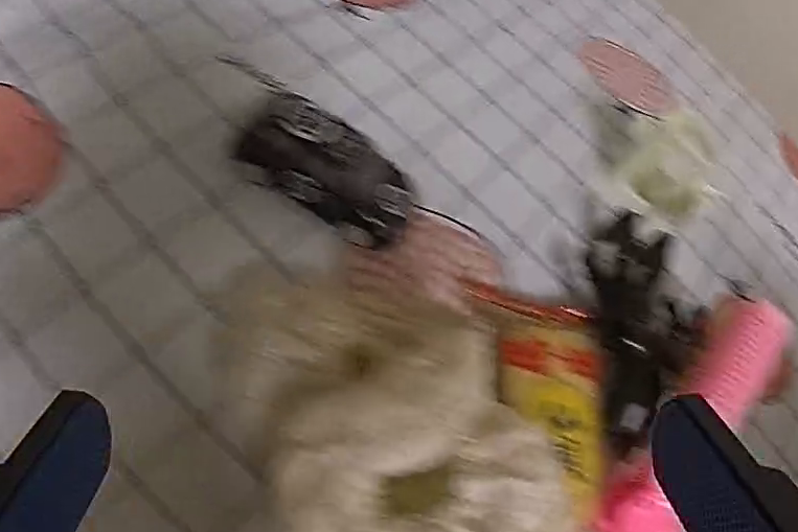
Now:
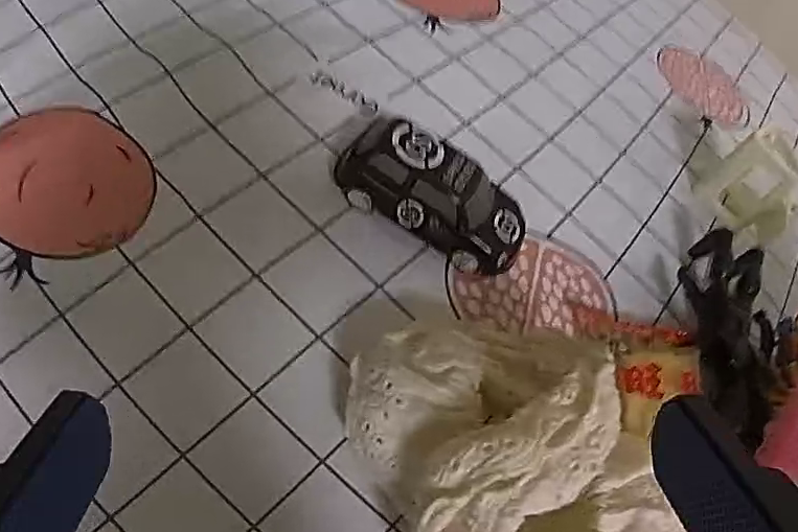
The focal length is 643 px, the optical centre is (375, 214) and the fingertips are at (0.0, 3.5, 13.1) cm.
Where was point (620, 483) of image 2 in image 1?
[494, 453]
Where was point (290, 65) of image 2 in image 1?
[202, 46]
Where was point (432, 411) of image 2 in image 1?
[301, 370]
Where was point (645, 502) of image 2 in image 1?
[515, 472]
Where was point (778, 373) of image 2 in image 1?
[684, 358]
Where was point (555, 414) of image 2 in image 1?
[415, 375]
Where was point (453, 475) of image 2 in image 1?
[310, 430]
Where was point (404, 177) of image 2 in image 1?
[297, 151]
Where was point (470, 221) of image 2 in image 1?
[357, 194]
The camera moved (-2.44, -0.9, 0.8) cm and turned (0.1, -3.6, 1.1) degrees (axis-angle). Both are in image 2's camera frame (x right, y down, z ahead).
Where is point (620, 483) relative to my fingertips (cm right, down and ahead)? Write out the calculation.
Match in image 1: (494, 453)
Lens distortion: too large to triangulate
Depth ≈ 15.1 cm
Right of the camera ≈ 6.5 cm
Down from the camera ≈ 7.1 cm
From the fingertips = (right, down, depth) - fingertips = (6.5, 7.1, 15.1) - (0.0, 3.5, 13.1) = (6.5, 3.6, 2.0) cm
Between the fingers? no
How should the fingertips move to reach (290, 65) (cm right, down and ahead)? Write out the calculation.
Match in image 1: (202, 46)
Lens distortion: too large to triangulate
Depth ≈ 26.3 cm
Right of the camera ≈ -3.6 cm
Down from the camera ≈ -6.3 cm
From the fingertips = (right, down, depth) - fingertips = (-3.6, -6.3, 26.3) - (0.0, 3.5, 13.1) = (-3.6, -9.8, 13.2) cm
Between the fingers? no
